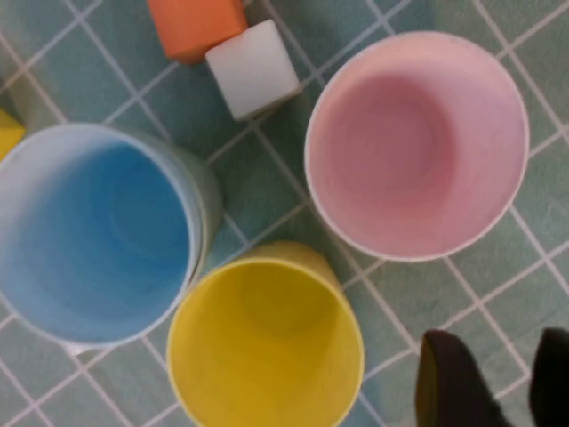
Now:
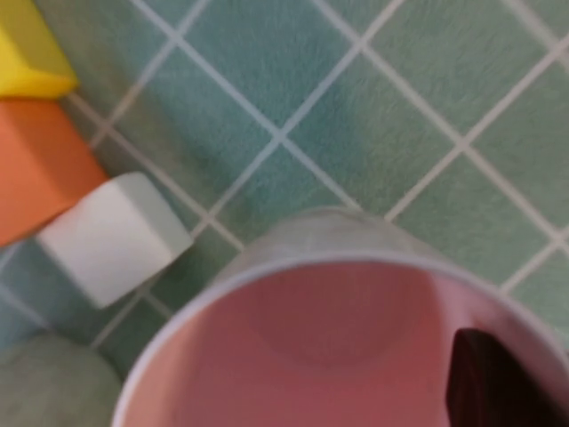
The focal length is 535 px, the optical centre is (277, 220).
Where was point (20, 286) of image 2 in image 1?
[161, 105]
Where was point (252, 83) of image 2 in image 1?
out of view
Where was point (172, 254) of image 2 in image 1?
[298, 85]
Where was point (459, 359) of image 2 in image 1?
on the gripper
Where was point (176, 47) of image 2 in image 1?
out of view
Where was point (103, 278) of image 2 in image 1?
[245, 94]
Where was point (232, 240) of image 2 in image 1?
hidden
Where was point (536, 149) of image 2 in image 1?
[560, 60]
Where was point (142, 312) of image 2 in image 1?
[249, 141]
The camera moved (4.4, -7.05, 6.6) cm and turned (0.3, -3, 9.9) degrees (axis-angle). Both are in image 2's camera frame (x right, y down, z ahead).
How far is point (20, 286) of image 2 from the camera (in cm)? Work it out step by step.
In image 1: (161, 105)
Lens distortion: small
Without the rotation = (161, 105) rotated by (-0.3, 3, -9.9) degrees = (172, 128)
Parallax in y = 128 - 286 = -158 px
Pixels from centre = 128 - 220 = -92 px
Depth = (focal length * move down - pixels from centre * move ahead) / parallax = (535 * (-7.05) - (-92) * 6.6) / (-158) = (-3771.75 - (-607.2)) / (-158) = -3164.55 / (-158) = 20.0 cm
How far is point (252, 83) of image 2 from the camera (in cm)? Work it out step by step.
In image 1: out of view, so can't triangulate
Depth by eye ≈ 17.8 cm
